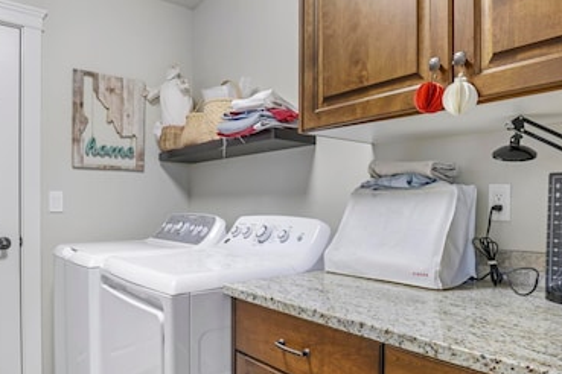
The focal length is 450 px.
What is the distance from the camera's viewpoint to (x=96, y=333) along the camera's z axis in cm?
177

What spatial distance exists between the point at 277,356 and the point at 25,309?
194 centimetres

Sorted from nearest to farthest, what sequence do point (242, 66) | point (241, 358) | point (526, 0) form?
1. point (526, 0)
2. point (241, 358)
3. point (242, 66)

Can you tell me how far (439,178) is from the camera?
4.61 feet

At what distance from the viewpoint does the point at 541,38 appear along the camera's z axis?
0.90 meters

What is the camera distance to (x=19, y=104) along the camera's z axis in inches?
101

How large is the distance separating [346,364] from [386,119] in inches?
26.9

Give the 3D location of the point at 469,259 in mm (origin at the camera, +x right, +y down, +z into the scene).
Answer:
(570, 219, 1308)

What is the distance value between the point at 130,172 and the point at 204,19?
107 cm

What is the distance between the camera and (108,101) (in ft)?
9.22

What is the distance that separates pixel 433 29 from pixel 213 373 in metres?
1.11

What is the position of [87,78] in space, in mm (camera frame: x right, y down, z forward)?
(-1090, -607, 2757)

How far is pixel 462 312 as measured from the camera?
3.17 ft

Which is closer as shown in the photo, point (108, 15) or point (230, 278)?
point (230, 278)

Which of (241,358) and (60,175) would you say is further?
(60,175)

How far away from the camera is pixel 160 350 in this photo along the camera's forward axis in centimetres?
128

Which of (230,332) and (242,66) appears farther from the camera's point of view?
(242,66)

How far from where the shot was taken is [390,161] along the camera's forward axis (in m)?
1.58

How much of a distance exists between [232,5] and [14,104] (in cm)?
129

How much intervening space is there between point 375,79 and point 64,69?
208cm

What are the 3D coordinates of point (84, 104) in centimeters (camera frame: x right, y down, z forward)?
(-111, -46, 274)

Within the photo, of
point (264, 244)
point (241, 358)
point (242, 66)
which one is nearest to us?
point (241, 358)

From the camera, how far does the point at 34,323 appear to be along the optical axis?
99.4 inches
